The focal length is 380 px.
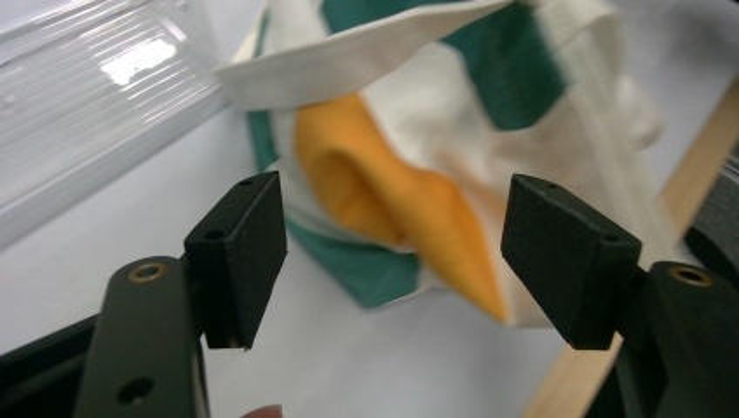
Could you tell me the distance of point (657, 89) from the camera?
0.33 meters

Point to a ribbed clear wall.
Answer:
(96,96)

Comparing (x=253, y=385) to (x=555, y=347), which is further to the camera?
(x=555, y=347)

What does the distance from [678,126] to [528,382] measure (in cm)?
25.7

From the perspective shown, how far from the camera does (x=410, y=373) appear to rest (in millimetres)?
197

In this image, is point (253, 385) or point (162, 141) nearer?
point (253, 385)

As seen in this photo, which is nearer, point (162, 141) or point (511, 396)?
point (511, 396)

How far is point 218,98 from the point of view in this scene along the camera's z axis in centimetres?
27.4

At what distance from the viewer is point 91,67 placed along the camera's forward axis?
0.28 metres

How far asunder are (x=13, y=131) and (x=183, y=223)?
13.6 centimetres

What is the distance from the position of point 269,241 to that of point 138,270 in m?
0.03

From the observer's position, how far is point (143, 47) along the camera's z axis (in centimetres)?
29.1

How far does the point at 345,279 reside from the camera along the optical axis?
0.21m

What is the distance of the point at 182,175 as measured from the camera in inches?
9.50

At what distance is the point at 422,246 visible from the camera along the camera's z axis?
0.529 ft

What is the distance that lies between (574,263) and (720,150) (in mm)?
334

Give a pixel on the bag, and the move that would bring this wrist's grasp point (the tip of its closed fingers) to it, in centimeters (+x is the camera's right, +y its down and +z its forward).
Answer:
(419, 175), offset (1.1, -1.7, 5.1)

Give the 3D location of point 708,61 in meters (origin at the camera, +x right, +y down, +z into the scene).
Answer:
(0.318, -0.139, 0.353)

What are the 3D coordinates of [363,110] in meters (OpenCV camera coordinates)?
(-0.003, -0.043, 0.164)
